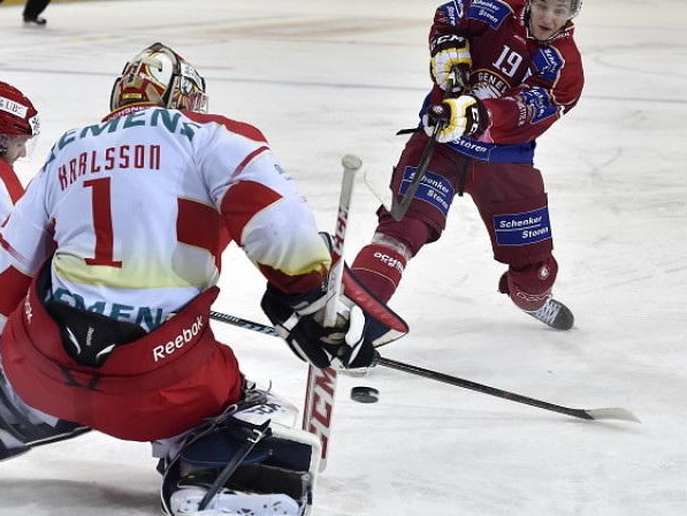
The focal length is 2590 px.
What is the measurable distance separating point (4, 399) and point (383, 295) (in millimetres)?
1970

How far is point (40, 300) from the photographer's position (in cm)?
420

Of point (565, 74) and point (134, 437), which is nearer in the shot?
point (134, 437)

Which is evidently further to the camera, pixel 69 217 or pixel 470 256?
pixel 470 256

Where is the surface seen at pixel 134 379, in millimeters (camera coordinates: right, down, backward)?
(-334, 193, -4127)

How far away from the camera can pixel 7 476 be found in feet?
15.5

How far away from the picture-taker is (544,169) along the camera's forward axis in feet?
38.0

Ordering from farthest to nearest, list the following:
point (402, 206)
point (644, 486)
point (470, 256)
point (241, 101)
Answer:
point (241, 101) > point (470, 256) > point (402, 206) > point (644, 486)

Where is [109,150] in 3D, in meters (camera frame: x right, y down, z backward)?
(-0.37, -0.17, -4.08)

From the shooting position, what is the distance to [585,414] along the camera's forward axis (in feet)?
18.8

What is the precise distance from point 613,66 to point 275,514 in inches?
576

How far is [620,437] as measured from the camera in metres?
5.59

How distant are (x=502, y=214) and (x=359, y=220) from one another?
8.64 feet

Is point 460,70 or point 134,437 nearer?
point 134,437

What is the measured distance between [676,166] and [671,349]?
4929 millimetres

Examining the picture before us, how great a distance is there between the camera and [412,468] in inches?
200

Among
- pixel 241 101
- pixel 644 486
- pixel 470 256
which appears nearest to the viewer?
pixel 644 486

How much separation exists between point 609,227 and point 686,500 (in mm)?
4716

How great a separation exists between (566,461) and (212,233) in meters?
1.34

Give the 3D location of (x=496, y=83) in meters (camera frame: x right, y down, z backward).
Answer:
(0.40, -0.46, -6.83)

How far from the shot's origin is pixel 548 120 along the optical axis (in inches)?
266

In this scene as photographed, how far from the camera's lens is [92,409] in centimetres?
418

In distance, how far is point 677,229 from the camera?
9485 millimetres
